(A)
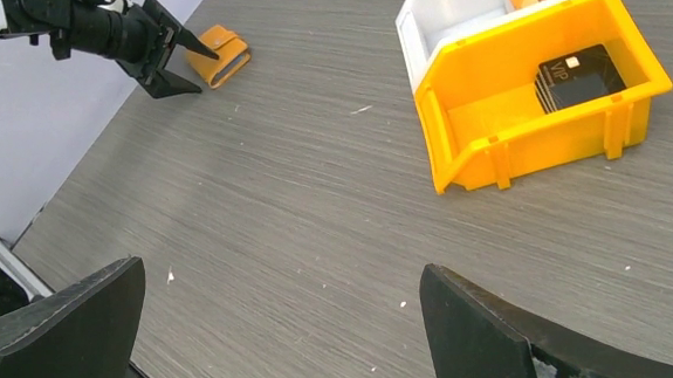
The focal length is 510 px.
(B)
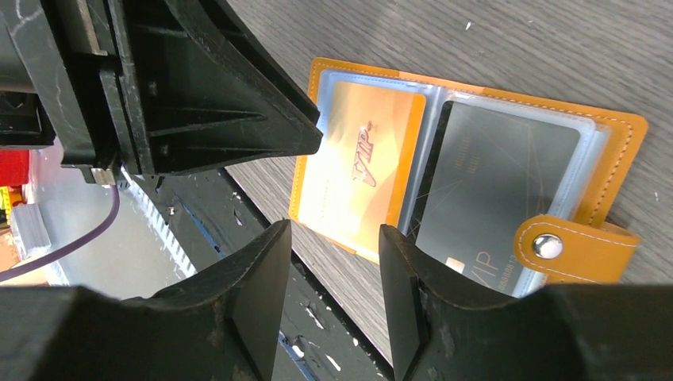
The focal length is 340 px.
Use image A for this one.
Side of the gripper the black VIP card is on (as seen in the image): right
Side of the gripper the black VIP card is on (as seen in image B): right
